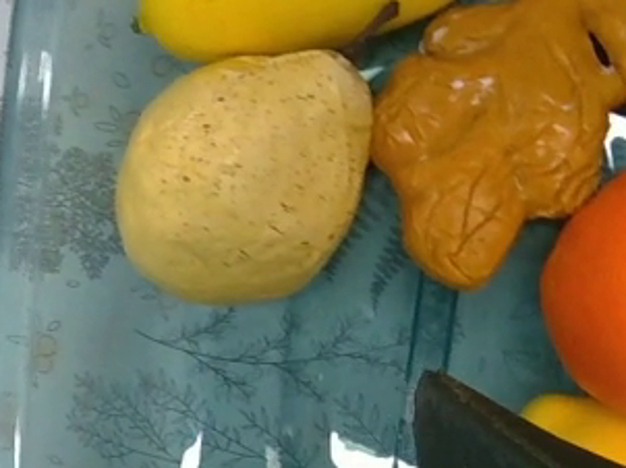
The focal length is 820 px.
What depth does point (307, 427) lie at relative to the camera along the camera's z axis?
297 mm

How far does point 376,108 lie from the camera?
255mm

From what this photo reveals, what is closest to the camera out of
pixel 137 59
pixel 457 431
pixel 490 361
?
pixel 457 431

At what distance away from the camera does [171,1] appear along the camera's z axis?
0.801 ft

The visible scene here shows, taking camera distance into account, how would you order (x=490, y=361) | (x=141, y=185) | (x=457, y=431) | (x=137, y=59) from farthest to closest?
(x=137, y=59), (x=490, y=361), (x=141, y=185), (x=457, y=431)

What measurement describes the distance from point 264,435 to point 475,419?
0.19 meters

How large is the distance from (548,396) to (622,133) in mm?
87

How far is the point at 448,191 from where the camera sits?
0.808ft

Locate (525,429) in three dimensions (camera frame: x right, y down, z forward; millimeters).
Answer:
(29, 27, 117)

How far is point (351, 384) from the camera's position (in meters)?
0.29

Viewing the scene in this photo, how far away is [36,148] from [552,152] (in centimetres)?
19.1

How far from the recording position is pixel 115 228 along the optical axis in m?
0.31

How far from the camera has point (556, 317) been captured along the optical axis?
23.1cm

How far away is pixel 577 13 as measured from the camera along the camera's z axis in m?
0.25

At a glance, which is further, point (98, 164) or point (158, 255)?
point (98, 164)

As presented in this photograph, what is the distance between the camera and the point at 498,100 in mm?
248

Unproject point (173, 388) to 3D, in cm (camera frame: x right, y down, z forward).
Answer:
(-5.4, 5.9, 30.7)

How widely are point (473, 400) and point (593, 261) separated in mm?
100

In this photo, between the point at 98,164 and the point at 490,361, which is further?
the point at 98,164

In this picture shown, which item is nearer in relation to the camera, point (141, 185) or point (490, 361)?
point (141, 185)

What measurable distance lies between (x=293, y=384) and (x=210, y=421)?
0.04m

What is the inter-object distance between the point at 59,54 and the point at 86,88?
0.059 feet

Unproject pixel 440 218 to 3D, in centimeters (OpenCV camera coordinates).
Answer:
(3.6, -0.4, 24.5)
